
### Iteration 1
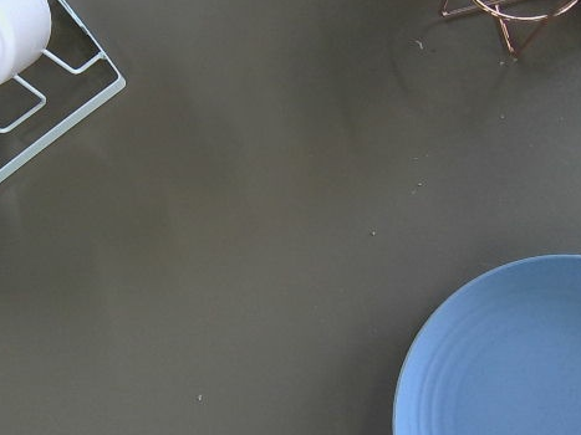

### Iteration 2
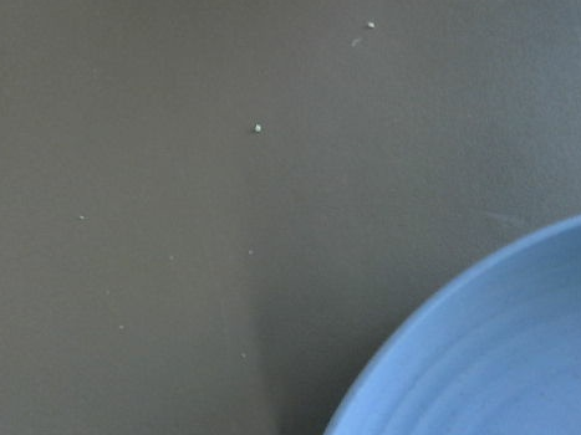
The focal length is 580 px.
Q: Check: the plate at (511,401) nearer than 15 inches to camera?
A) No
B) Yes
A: B
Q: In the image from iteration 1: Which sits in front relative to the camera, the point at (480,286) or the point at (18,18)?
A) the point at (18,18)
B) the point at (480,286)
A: A
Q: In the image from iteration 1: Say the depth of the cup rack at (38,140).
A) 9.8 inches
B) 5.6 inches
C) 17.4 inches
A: C
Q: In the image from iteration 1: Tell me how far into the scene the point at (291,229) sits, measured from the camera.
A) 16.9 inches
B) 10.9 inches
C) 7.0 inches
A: A
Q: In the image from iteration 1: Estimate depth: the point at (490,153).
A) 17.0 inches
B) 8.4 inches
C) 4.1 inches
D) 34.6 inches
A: A
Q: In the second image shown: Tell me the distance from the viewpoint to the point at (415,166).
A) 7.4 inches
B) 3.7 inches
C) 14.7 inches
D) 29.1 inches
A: A
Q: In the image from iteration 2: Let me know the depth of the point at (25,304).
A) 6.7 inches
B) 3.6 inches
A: A
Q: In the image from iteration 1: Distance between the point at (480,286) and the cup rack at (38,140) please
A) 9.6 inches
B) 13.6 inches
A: B
